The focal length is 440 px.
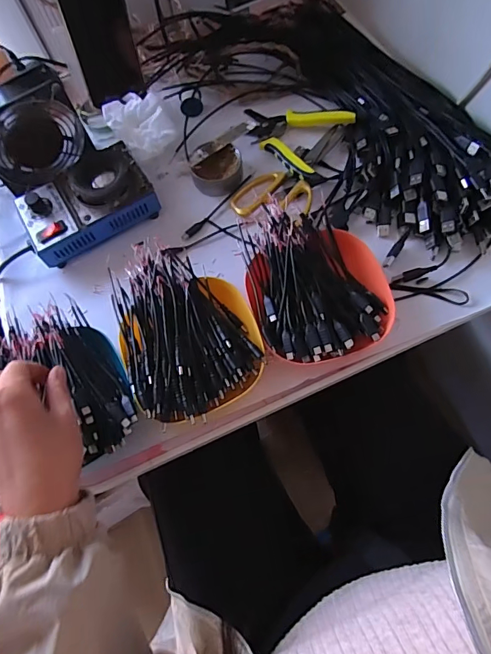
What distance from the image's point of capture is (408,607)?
0.27 meters

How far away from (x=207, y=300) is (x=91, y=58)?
1.185ft

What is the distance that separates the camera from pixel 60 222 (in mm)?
495

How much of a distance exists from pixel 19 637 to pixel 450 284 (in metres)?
0.47

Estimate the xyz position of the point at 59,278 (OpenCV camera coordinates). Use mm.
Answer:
(-219, -57, 515)

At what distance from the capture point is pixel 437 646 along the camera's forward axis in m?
0.24

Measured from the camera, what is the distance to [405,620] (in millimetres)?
258

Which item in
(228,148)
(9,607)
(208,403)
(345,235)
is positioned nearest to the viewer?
(9,607)

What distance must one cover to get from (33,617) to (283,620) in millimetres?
231

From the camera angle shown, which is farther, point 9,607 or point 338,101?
point 338,101

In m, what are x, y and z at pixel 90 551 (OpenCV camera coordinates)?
(-0.105, 0.151, 0.295)

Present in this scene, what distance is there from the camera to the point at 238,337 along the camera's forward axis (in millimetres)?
428

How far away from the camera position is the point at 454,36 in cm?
53.3

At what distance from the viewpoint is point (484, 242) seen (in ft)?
1.53

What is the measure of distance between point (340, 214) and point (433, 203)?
0.323 feet

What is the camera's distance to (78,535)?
0.30m

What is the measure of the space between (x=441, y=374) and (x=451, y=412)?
7.9 cm

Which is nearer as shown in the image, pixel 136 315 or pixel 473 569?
pixel 473 569

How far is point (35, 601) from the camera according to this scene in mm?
263

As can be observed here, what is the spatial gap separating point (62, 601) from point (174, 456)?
0.17 meters

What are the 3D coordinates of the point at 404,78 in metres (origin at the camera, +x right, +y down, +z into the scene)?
(0.202, -0.316, 0.558)

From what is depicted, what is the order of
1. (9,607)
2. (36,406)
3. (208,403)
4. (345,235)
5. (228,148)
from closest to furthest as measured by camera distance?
(9,607), (36,406), (208,403), (345,235), (228,148)

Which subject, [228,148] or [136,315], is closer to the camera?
[136,315]
